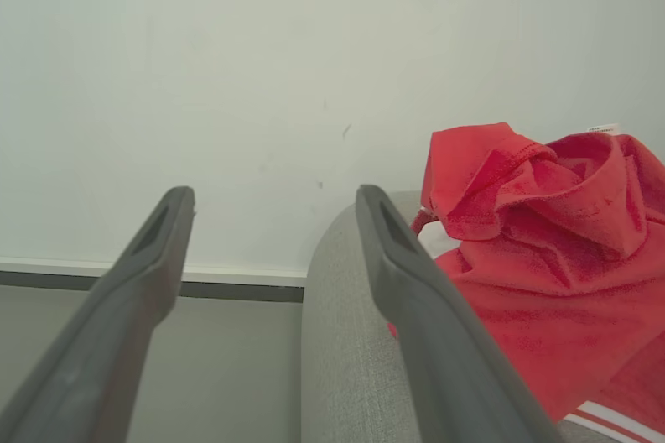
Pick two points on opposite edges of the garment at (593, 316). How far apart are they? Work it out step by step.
True size ≈ 16.6 cm
Opposite edges: (583, 424), (610, 136)
Size in the image = sqrt((610 - 583)^2 + (424 - 136)^2) = 289 px
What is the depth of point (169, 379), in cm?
62.1
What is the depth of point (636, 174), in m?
0.259
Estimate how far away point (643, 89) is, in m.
0.519
